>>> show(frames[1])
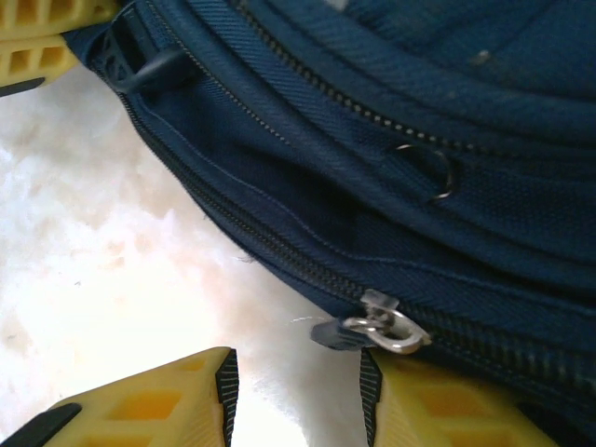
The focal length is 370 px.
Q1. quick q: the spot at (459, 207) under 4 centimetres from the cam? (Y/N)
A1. N

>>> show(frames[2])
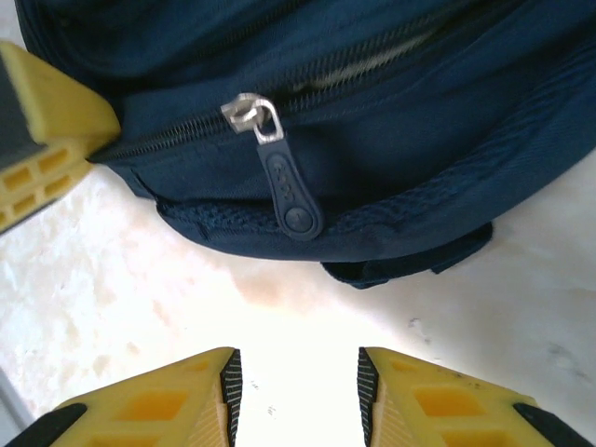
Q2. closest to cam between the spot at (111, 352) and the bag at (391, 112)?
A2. The closer one is the bag at (391, 112).

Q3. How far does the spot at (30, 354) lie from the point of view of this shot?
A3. The depth is 25.5 centimetres.

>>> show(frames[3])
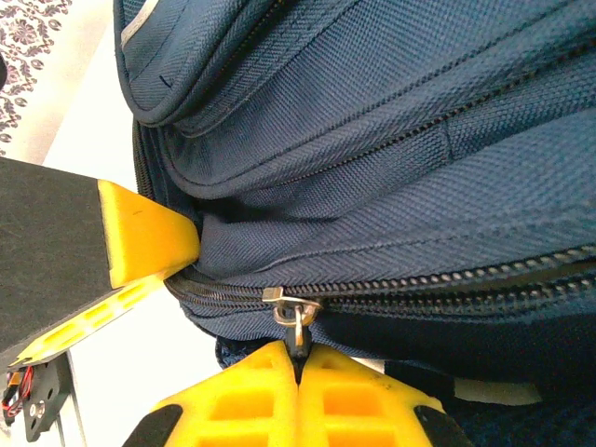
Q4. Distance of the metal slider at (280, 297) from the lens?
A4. The depth is 9.3 centimetres.

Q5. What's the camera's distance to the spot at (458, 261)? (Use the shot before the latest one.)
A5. Estimated at 14.7 centimetres.

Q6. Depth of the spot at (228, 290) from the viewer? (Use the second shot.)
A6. Approximately 19.4 centimetres.

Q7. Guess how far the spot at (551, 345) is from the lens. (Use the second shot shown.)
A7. It's about 13.4 centimetres away.

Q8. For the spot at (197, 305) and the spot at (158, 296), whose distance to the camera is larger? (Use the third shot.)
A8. My answer is the spot at (158, 296).

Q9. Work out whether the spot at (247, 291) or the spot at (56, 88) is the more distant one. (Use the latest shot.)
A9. That's the spot at (56, 88).

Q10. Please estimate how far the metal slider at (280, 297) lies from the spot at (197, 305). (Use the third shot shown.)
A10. About 3.8 centimetres, straight-line.

